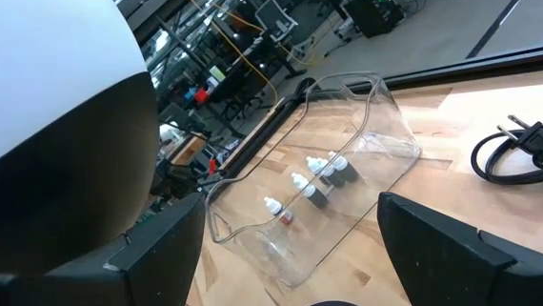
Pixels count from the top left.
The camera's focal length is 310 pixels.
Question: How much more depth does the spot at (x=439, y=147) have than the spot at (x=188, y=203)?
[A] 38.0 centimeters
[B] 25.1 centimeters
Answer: [B]

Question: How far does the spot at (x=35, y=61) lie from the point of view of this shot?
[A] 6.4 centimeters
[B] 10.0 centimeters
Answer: [B]

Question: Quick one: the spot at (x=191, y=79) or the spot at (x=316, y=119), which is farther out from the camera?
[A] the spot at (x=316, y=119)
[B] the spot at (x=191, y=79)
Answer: [B]

